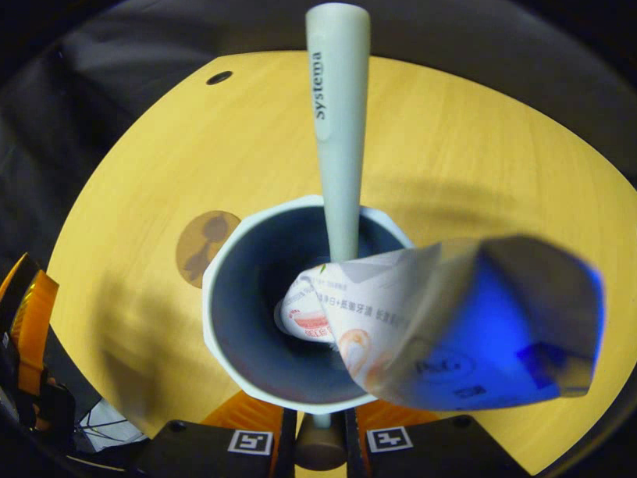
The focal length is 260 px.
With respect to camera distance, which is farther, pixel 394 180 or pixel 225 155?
pixel 225 155

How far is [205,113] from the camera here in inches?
12.67

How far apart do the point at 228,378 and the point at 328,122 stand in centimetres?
24.2

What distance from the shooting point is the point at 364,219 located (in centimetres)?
10.6

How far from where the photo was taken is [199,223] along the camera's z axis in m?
0.247

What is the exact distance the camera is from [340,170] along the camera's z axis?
76 millimetres

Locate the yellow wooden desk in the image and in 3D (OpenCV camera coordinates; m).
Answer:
(457, 158), at (0.154, -0.106, 0.236)

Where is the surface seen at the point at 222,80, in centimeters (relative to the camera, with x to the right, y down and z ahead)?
(-18.1, -34.8, 36.1)

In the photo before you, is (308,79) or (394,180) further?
(308,79)

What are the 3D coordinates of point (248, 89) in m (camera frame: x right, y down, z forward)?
(-0.112, -0.280, 0.329)

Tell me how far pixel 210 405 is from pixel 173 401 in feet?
0.174

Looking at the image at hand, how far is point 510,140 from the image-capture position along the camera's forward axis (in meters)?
0.236

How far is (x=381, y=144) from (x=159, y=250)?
0.931ft

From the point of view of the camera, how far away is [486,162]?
0.229 meters

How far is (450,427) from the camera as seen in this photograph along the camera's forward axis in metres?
0.055

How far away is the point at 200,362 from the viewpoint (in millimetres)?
199

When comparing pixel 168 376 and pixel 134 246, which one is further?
pixel 134 246

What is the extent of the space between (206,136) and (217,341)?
323 mm
